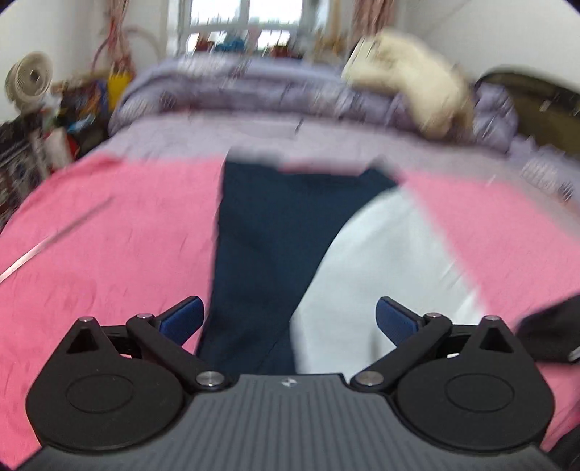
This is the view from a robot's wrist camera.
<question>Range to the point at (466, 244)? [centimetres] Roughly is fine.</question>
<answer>Around 33 centimetres</answer>
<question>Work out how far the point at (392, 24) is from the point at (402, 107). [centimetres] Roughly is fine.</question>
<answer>Around 182 centimetres</answer>
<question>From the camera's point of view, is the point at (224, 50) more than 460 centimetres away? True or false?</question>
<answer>False</answer>
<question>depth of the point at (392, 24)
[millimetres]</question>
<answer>Around 1785 millimetres</answer>
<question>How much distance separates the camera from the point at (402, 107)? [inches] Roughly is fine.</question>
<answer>Around 33 inches</answer>
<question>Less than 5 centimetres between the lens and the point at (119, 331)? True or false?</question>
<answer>False</answer>
